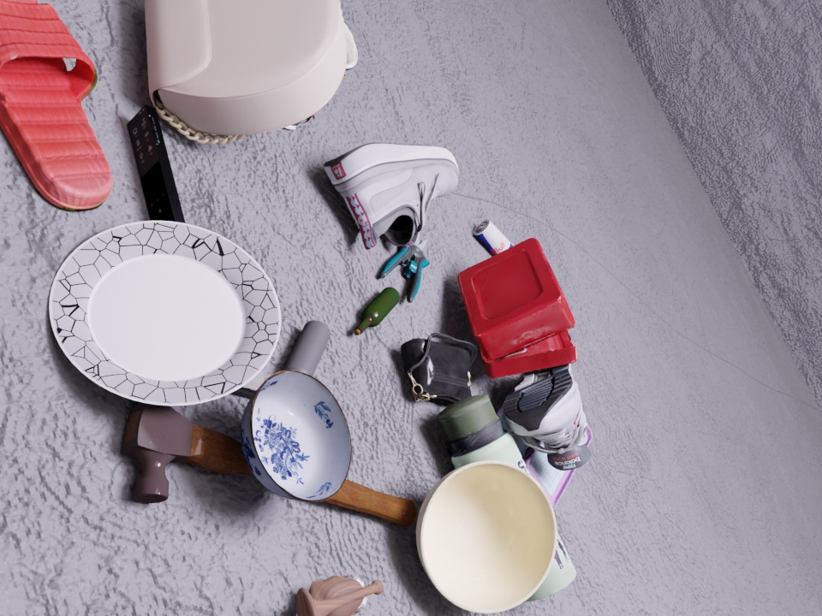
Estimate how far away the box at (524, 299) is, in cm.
103.0
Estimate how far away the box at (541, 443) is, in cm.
109.3
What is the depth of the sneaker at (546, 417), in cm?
98.5
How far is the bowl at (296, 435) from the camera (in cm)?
67.9
